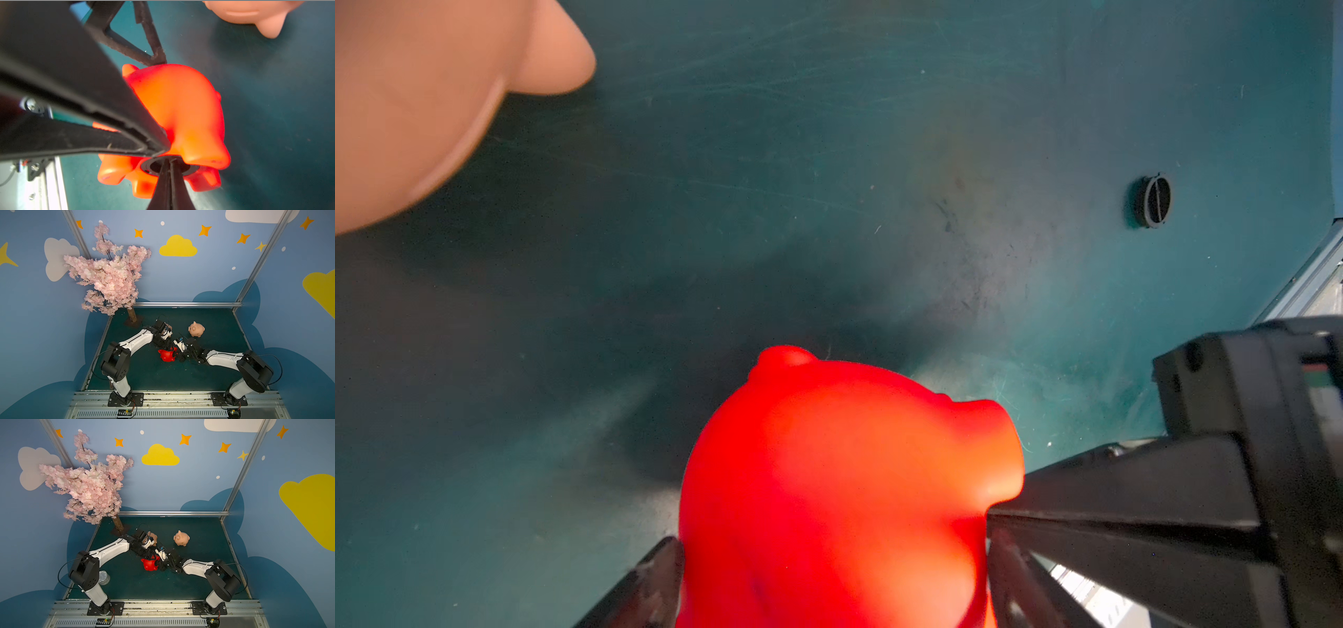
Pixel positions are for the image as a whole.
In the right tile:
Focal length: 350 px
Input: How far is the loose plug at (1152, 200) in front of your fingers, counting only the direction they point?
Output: Around 19.7 centimeters
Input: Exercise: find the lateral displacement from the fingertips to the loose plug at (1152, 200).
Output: 22.5 centimeters right
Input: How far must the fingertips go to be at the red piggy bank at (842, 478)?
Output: Around 1.4 centimeters
